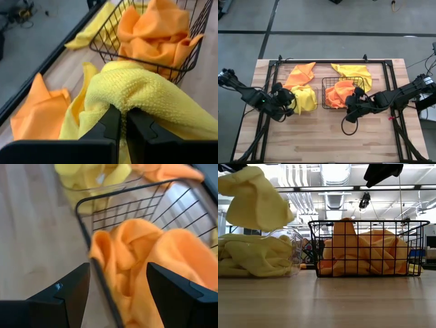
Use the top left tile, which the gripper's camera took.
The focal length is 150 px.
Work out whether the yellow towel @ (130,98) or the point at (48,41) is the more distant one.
The point at (48,41)
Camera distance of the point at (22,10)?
~266.5 centimetres
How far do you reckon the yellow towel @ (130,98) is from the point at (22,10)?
~329.7 centimetres
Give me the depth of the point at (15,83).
~171.3 centimetres
